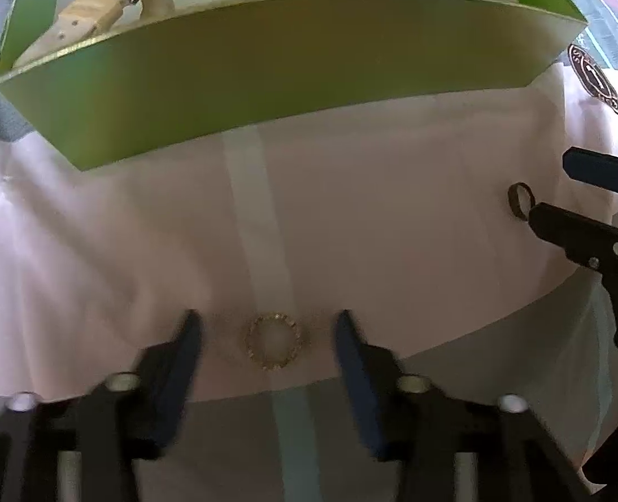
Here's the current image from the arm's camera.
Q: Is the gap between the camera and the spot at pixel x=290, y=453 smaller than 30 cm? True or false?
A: True.
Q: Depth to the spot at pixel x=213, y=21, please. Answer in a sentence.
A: The spot at pixel x=213, y=21 sits 7.9 cm from the camera.
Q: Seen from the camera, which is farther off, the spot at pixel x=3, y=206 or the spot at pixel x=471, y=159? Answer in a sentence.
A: Looking at the spot at pixel x=3, y=206 and the spot at pixel x=471, y=159, the one further back is the spot at pixel x=471, y=159.
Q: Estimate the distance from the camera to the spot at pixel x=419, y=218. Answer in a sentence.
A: Measured from the camera, the spot at pixel x=419, y=218 is 15.0 cm away.
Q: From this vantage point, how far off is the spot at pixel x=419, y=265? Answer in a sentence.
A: In this image, the depth of the spot at pixel x=419, y=265 is roughly 14.6 cm.
